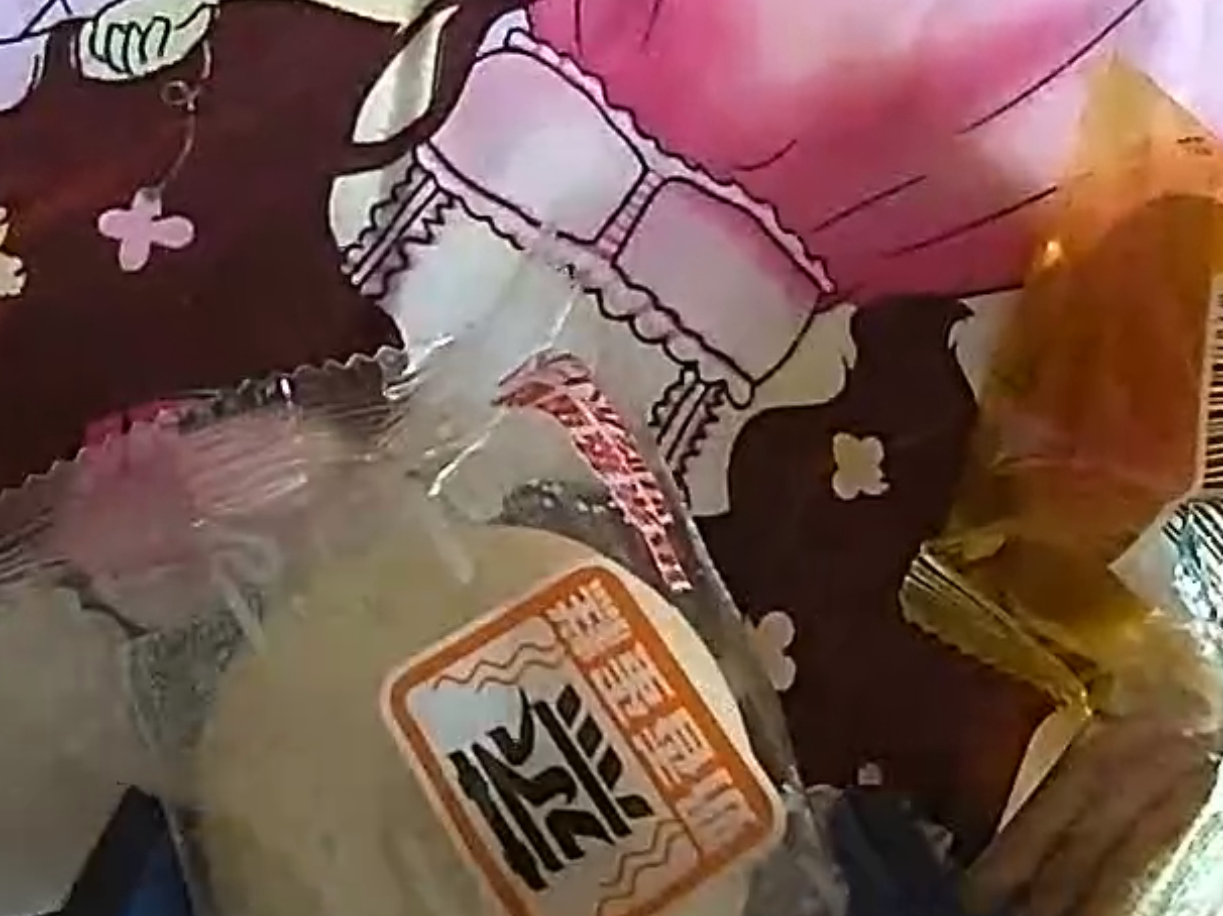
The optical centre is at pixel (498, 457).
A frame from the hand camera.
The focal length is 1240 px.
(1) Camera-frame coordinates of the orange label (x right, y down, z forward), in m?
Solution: [0.004, 0.018, 0.095]
